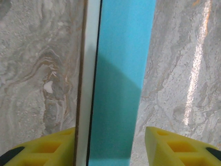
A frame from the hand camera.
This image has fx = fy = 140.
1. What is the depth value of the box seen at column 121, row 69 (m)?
0.073 meters
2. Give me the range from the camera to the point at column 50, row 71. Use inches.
8.8 inches
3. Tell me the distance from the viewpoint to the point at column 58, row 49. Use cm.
21.4 centimeters
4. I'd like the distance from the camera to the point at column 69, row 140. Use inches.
2.8 inches
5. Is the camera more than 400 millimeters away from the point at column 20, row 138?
No
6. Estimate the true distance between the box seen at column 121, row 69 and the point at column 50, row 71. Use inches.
7.4 inches
